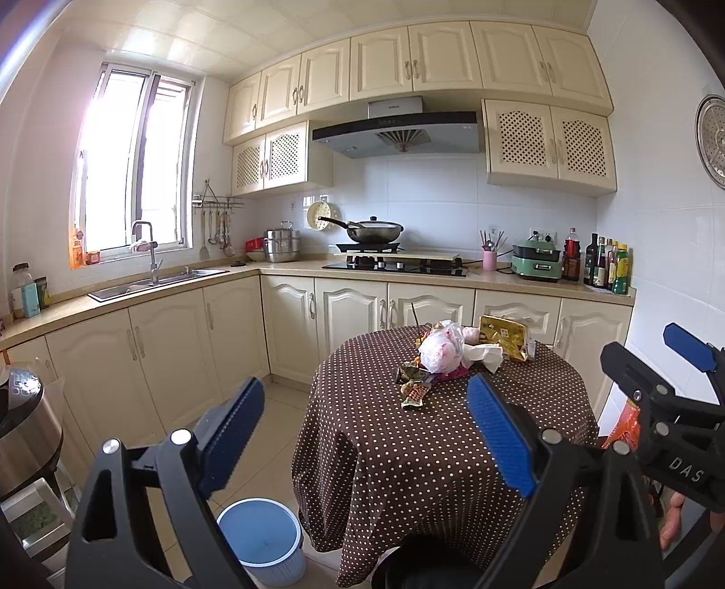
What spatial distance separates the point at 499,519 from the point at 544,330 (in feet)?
3.243

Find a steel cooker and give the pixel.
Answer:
(21, 420)

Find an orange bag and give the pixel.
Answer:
(627,420)

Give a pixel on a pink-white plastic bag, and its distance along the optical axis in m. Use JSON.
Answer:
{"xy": [439, 352], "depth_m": 0.472}

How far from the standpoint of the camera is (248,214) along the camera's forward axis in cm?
210.0

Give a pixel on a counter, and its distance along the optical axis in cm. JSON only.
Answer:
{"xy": [408, 277], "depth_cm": 125.3}

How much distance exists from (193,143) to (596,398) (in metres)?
2.968

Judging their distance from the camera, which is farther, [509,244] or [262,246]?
[262,246]

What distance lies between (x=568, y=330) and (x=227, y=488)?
5.379 feet

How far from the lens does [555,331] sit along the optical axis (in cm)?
103.8

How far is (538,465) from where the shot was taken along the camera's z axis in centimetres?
6.6

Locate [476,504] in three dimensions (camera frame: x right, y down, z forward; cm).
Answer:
(16.1, 29.1, 30.3)

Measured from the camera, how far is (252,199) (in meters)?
2.096

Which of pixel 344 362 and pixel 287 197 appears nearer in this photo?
pixel 344 362

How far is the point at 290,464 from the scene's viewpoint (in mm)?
1087

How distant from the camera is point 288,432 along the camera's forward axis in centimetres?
130.6

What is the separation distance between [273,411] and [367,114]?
1882 millimetres

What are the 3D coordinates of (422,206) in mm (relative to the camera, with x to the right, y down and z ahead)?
(367, -620, 1699)

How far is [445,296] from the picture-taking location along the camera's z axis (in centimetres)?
121.3

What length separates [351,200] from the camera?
6.170 feet

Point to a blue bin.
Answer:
[260, 538]

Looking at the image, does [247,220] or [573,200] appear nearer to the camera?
[573,200]

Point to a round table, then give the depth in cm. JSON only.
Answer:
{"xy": [434, 434], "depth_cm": 35.4}
